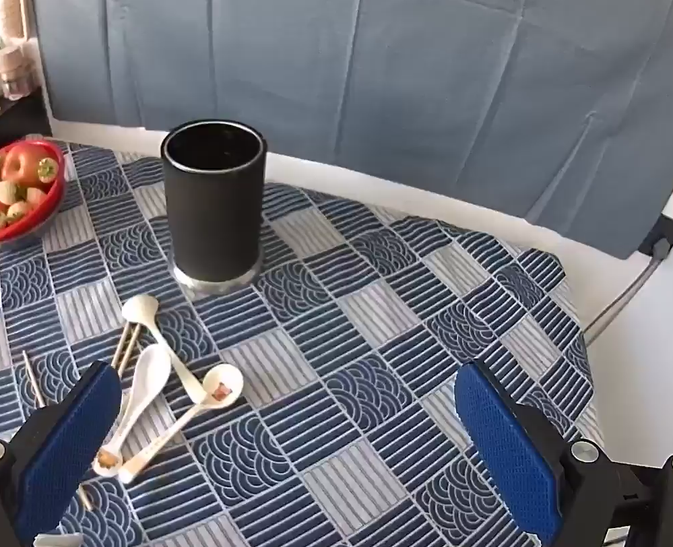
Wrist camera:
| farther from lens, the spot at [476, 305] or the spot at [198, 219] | The spot at [476, 305] |
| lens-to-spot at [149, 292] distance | 44 cm |
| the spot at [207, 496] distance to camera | 31 cm |
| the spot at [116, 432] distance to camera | 32 cm |
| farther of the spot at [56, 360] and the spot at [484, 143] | The spot at [484, 143] |
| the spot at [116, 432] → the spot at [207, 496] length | 10 cm |
